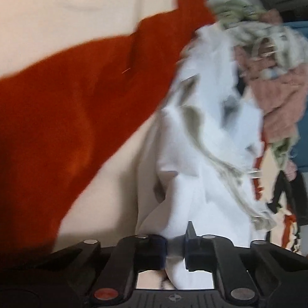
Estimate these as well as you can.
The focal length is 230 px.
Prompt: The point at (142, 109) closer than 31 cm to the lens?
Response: yes

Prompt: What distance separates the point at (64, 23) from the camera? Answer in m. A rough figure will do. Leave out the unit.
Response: 0.14

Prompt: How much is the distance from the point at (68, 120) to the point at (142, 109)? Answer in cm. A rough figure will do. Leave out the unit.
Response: 7

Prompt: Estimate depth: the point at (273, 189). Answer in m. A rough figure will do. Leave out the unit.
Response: 0.66

